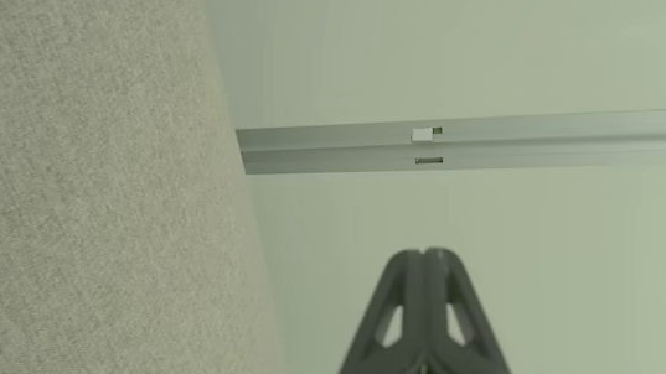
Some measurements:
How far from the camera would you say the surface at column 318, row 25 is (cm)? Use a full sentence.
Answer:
The camera sees the surface at column 318, row 25 at a depth of 67.7 centimetres.
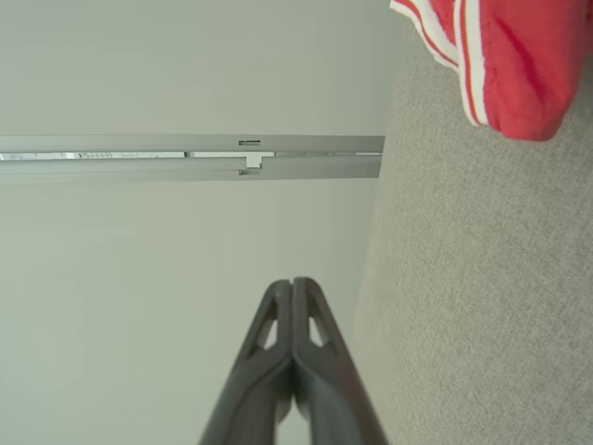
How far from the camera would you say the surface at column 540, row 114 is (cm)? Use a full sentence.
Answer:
The camera sees the surface at column 540, row 114 at a depth of 14.0 centimetres.
